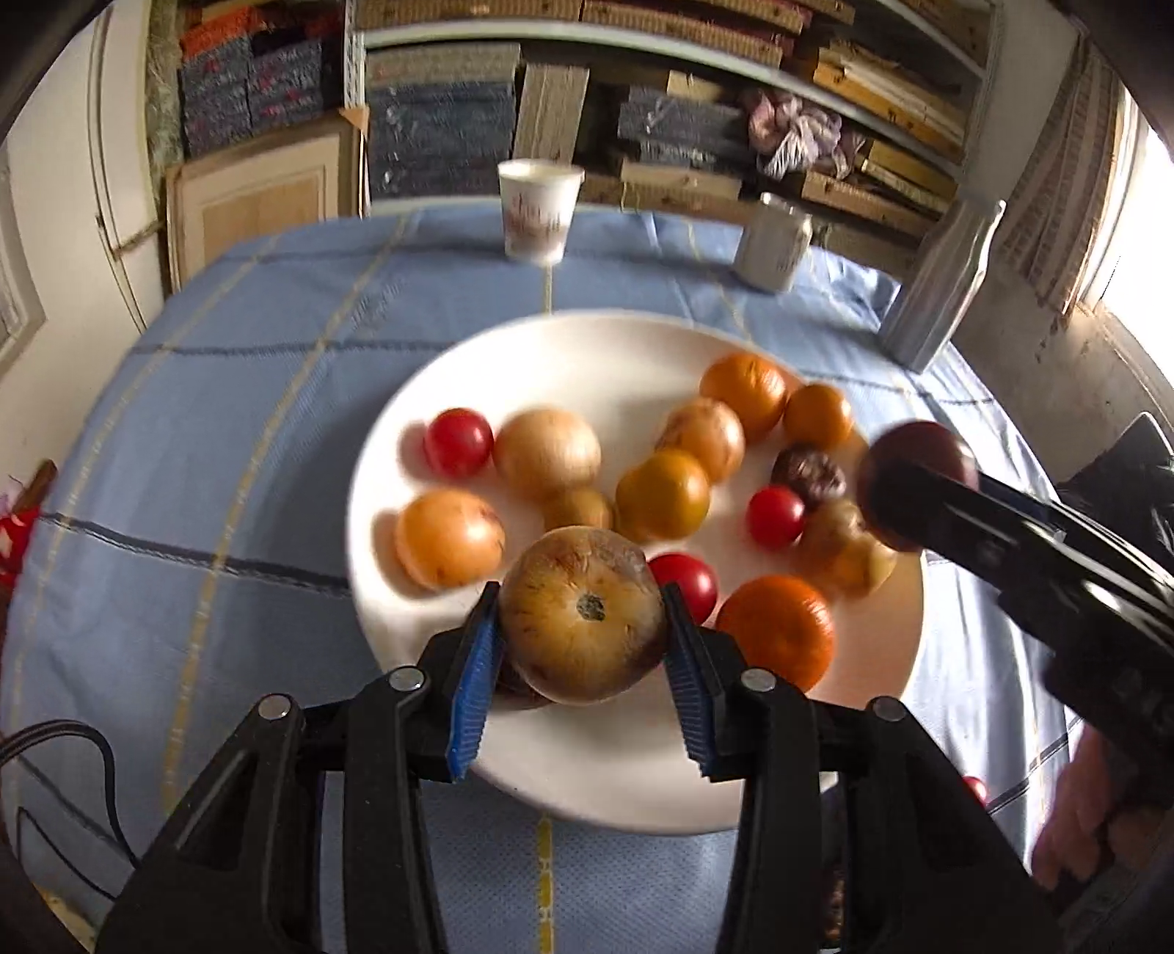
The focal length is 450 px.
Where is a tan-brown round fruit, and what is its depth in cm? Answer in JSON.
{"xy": [584, 624], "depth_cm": 9.7}
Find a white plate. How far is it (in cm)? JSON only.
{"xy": [588, 353], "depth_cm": 24.7}
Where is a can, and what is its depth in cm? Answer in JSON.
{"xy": [775, 243], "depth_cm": 34.5}
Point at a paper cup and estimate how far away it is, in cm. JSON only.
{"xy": [540, 210], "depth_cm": 31.3}
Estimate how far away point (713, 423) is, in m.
0.191
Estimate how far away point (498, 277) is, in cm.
33.6
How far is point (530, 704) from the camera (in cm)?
13.6
